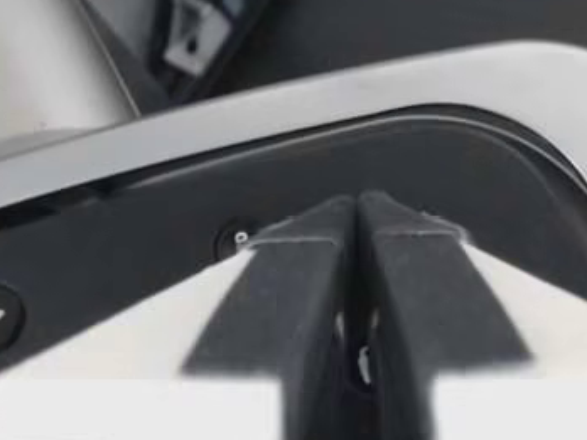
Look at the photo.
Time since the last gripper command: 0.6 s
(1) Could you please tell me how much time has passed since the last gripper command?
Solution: It has been 0.6 s since the last gripper command.
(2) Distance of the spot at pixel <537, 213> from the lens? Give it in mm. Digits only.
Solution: 159
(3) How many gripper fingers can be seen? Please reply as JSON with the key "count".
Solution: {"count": 2}
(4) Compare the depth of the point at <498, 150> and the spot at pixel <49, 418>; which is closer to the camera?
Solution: spot at pixel <49, 418>
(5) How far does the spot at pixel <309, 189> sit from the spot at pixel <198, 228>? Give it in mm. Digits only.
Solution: 18
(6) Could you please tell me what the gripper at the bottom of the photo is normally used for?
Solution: It is normally used for grasping and holding objects.
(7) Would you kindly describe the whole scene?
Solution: A gripper with dark fingers and white parts reaches over a dark surface bordered by a silvery-white rim. Small round dark features with white marks are visible on the surface. The area beyond the rim is blurry, with a pale rounded shape at the upper left and a dark area at the upper right.
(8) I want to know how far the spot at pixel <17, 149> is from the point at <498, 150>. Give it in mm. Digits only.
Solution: 77
